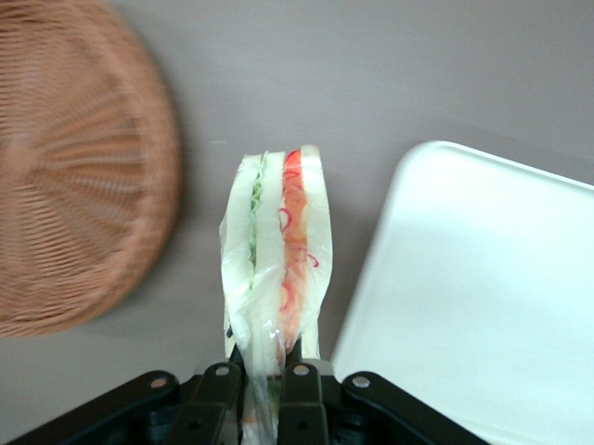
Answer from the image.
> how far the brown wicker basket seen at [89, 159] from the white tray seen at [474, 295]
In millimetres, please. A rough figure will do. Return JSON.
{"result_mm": 357}
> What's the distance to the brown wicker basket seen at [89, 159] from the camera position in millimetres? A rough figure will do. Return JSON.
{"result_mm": 303}
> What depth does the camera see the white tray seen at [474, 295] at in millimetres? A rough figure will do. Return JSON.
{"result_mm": 324}
